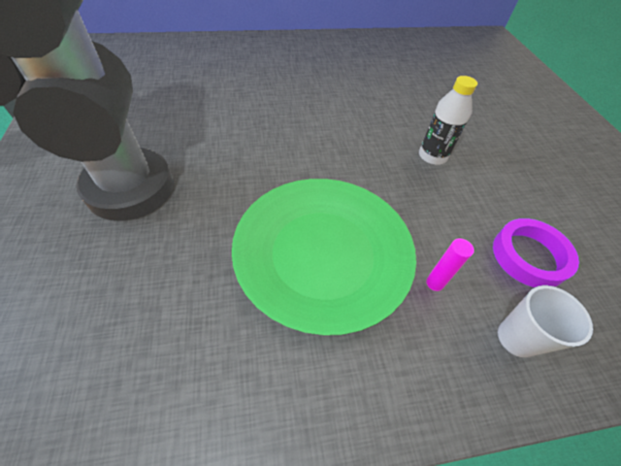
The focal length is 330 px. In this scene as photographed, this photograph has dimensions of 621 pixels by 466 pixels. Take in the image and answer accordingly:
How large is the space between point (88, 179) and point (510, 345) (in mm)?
600

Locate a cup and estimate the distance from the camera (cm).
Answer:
(550,317), 38.3 cm

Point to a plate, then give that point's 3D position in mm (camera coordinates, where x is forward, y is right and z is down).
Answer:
(323, 256), at (457, 18, 33)

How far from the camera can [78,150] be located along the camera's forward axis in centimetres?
38.3

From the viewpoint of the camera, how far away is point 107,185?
453 millimetres

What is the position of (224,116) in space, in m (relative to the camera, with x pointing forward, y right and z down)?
(0.633, -0.165, -0.223)

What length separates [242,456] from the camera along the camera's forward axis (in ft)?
1.058

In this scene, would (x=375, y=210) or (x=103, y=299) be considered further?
(x=375, y=210)

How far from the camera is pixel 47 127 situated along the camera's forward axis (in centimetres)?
35.4

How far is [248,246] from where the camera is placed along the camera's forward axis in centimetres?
44.6

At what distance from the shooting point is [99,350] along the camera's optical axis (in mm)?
373

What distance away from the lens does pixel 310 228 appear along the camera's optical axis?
48.4 centimetres

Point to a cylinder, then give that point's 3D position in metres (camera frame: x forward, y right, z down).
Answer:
(449, 264), at (0.389, 0.164, 0.037)

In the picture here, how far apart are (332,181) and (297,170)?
76 mm

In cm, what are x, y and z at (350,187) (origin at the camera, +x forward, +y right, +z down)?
(51.0, 6.2, -7.0)

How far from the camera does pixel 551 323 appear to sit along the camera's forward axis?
1.256 ft

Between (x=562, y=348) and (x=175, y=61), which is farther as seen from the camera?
(x=175, y=61)

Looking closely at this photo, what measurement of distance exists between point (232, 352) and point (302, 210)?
0.735 feet

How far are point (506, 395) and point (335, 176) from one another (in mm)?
379

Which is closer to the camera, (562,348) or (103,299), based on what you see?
(562,348)
